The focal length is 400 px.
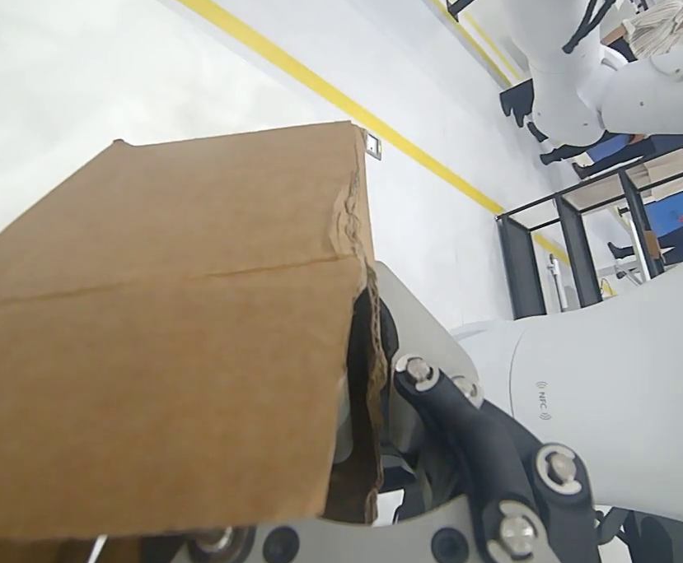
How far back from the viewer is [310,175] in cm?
10.3

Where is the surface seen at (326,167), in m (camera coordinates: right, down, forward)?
(-0.004, -0.031, 0.106)

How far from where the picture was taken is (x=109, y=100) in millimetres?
413

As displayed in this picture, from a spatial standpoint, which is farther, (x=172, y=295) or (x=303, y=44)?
(x=303, y=44)

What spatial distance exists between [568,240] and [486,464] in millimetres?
2434

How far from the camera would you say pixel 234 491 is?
0.054 metres

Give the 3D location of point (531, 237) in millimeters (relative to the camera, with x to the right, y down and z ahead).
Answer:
(1294, -299, 2581)

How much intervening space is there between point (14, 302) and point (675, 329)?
37.7cm

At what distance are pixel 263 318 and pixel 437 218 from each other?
1.991 meters

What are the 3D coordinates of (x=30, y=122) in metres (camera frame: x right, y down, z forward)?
(-0.283, -0.144, 0.357)

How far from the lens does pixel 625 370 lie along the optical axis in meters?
0.313

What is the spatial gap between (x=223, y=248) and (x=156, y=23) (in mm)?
541

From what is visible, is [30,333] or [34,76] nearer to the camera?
[30,333]

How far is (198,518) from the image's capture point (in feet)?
0.170

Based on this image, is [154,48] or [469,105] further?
[469,105]

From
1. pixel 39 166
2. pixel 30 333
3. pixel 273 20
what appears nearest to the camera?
pixel 30 333

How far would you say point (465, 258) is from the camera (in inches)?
80.36

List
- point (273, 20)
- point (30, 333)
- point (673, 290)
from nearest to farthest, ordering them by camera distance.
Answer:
point (30, 333)
point (673, 290)
point (273, 20)

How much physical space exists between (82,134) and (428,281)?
1.539 metres

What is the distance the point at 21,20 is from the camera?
369 mm

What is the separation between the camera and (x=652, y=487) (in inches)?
11.98

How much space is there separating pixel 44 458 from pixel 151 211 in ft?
0.179

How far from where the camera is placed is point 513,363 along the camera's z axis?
428mm
